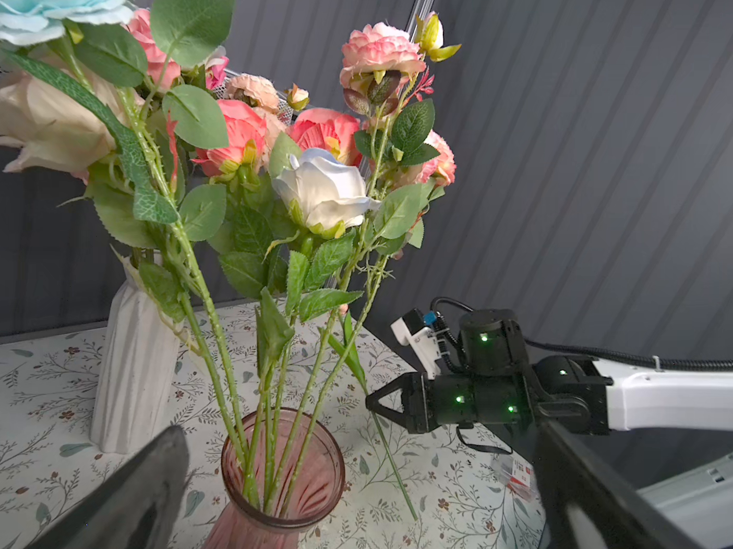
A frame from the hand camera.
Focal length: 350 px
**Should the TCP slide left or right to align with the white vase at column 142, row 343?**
left

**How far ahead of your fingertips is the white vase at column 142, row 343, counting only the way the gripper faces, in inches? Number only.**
10.0

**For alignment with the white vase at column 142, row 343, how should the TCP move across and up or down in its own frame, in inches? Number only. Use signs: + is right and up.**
(-9.8, -7.5)

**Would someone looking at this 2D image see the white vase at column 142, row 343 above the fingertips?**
yes

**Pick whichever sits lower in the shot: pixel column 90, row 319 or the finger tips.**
the finger tips

